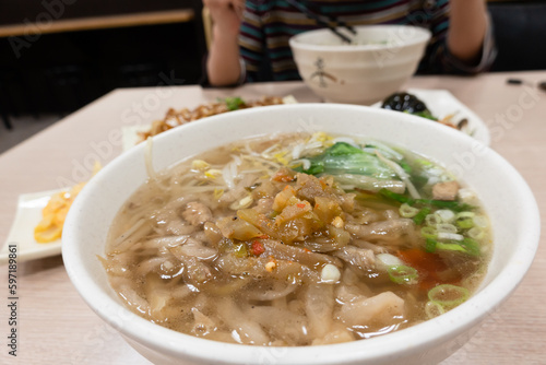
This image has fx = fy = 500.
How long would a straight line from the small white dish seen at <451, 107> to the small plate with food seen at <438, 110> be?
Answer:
16 mm
